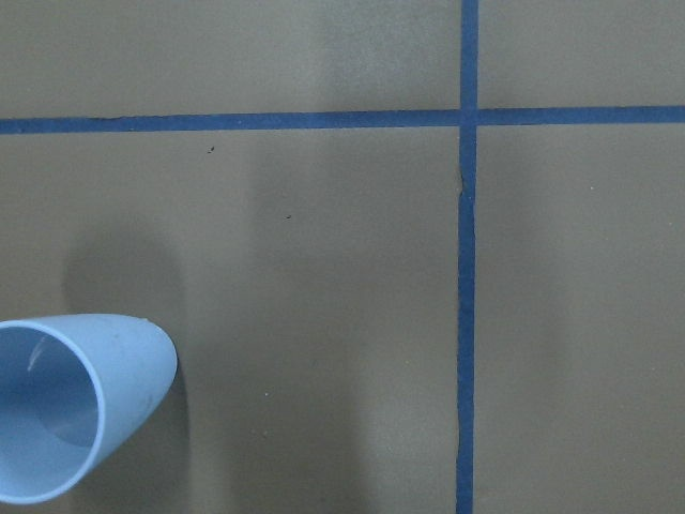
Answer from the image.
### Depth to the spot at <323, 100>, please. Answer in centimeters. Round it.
The spot at <323, 100> lies at roughly 30 cm from the camera.

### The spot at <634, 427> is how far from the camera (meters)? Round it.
Relative to the camera, the spot at <634, 427> sits at a depth of 0.29 m.

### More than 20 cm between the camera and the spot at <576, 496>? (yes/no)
yes

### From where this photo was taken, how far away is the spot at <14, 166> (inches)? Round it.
The distance from the camera to the spot at <14, 166> is 13 in.

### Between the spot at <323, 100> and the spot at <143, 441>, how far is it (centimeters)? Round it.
From the spot at <143, 441> to the spot at <323, 100> it is 24 cm.

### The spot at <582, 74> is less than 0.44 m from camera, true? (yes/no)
yes

